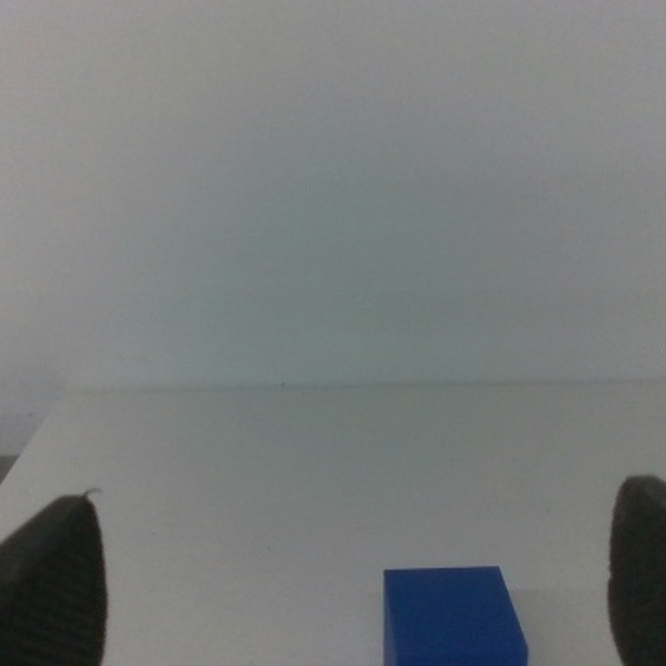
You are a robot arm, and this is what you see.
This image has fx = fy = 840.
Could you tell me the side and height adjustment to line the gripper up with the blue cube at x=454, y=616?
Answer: Translate 0.046 metres right and 0.154 metres down.
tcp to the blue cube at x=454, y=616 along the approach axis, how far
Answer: The blue cube at x=454, y=616: 0.173 metres.
